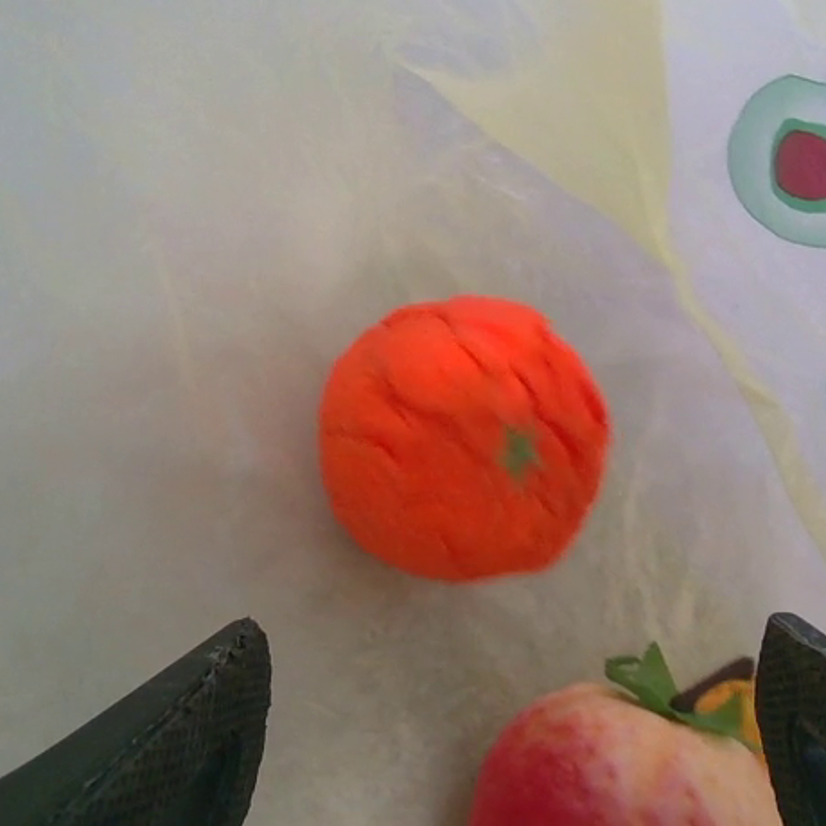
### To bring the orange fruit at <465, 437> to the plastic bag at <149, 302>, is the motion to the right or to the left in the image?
Left

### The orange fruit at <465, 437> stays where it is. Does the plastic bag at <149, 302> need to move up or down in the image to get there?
Down

